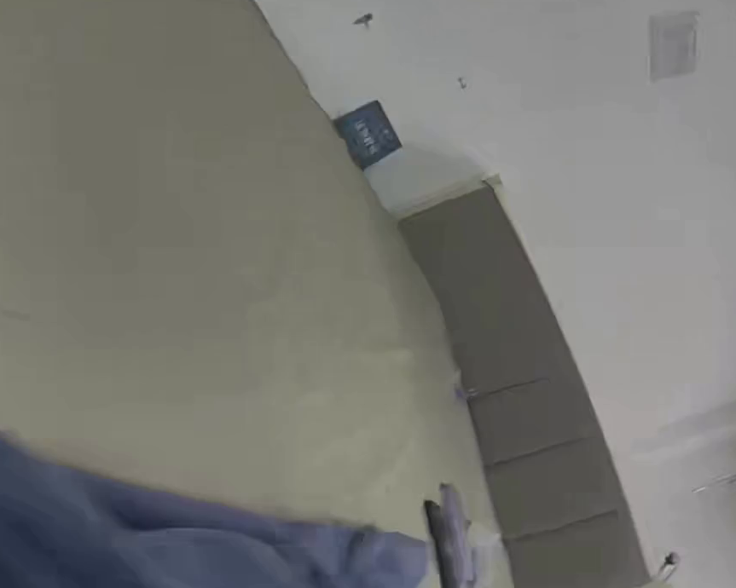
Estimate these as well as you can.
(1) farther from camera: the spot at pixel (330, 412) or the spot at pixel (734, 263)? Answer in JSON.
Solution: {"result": "spot at pixel (734, 263)"}
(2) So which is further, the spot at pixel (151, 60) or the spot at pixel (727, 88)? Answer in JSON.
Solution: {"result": "spot at pixel (727, 88)"}
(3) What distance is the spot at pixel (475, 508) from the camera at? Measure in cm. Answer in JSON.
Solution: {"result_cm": 81.5}
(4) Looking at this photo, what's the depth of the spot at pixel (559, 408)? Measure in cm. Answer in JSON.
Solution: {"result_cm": 97.2}
